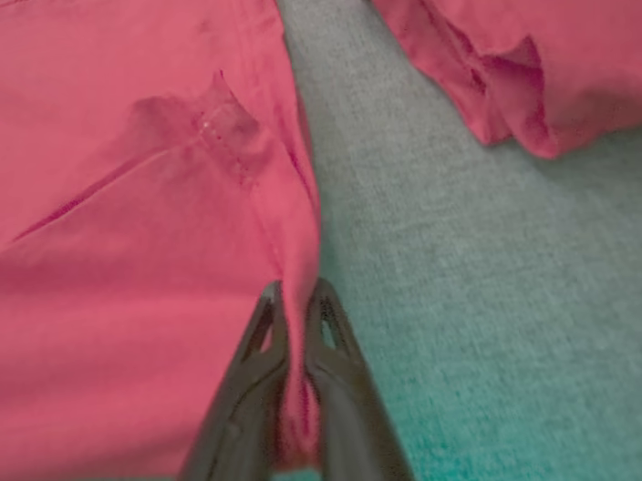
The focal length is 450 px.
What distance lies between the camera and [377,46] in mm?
160

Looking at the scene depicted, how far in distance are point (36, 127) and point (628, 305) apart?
0.191 metres

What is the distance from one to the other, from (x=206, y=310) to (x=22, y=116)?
0.385 feet

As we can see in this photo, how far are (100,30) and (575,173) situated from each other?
0.183 metres

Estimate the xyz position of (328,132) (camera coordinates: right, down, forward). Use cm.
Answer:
(0.2, -3.4, 14.2)

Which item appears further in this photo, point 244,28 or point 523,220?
point 244,28

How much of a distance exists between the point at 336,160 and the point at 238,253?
44mm

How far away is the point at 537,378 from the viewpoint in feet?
0.338

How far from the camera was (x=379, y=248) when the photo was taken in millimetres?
122

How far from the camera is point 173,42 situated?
0.556 feet

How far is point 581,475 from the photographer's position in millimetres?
94

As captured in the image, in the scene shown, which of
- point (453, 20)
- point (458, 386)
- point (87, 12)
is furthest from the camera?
point (87, 12)

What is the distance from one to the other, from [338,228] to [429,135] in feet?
0.135

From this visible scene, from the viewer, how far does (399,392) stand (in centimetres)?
10.4

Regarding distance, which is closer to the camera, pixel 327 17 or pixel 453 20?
pixel 453 20

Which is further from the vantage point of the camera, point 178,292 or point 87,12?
point 87,12

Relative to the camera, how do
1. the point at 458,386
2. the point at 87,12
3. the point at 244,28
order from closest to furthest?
the point at 458,386, the point at 244,28, the point at 87,12

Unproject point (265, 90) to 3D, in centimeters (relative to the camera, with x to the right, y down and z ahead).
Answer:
(-1.8, -4.8, 14.4)

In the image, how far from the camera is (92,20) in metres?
0.187

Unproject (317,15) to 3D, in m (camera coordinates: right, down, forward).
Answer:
(-0.001, -0.085, 0.173)

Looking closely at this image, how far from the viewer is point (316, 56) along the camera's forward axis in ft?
0.526

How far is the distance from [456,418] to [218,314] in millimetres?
60

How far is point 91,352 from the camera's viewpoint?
10.6 cm
